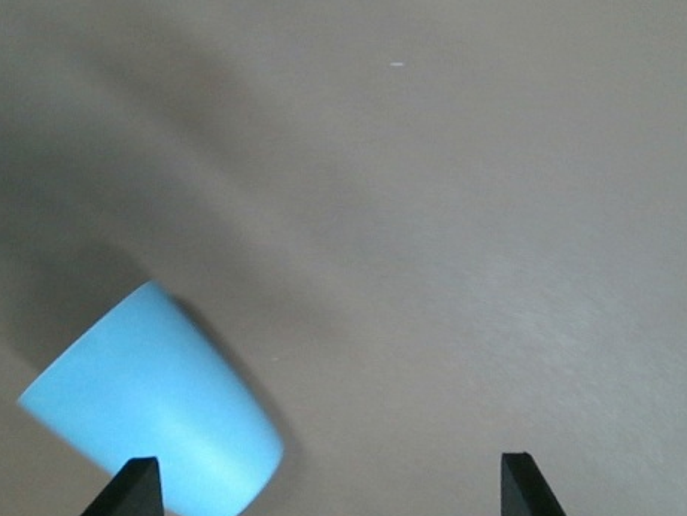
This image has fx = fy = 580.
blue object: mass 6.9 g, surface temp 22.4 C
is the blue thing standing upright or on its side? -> lying on its side
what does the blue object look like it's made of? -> probably plastic
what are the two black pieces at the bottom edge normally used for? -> They're gripper fingers, used for grasping and holding objects.
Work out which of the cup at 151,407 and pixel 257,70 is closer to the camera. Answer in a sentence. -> Pretty sure it's the cup at 151,407.
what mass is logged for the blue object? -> The blue object's mass is logged as 6.9 g.
